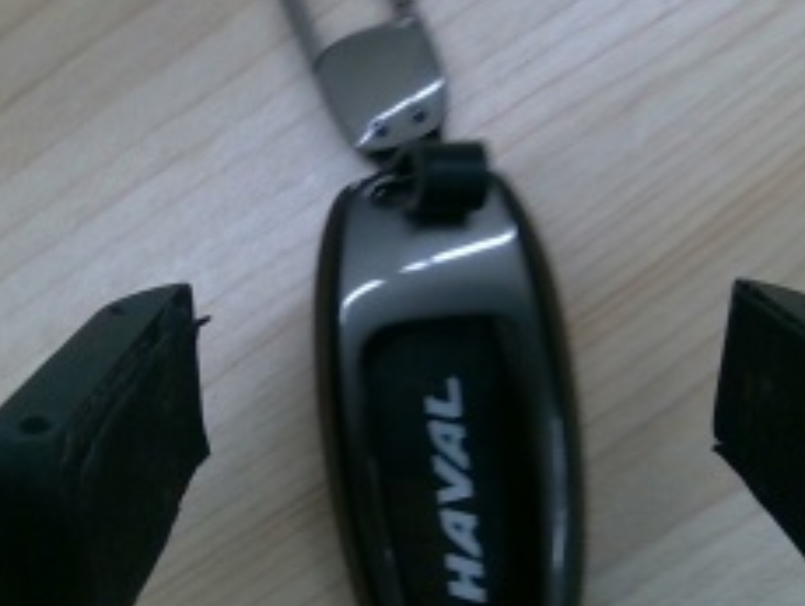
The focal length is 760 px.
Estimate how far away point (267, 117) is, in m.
0.137
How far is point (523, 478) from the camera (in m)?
0.115
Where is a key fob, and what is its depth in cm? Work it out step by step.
Pixel: (446, 380)
Endpoints: (327, 455), (574, 425)
Apparent size = √((574 − 327)² + (455 − 425)²) = 249 px
Actual size ≈ 3.8 cm
Depth = focal length × actual size ÷ apparent size = 760 × 3.8 ÷ 249 = 11.6 cm
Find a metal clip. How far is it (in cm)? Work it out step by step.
Pixel: (379, 71)
Endpoints: (307, 56), (414, 13)
Apparent size = √((414 − 307)² + (56 − 13)²) = 115 px
Actual size ≈ 2.0 cm
Depth = focal length × actual size ÷ apparent size = 760 × 2.0 ÷ 115 = 13.2 cm
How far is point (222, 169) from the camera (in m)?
0.137
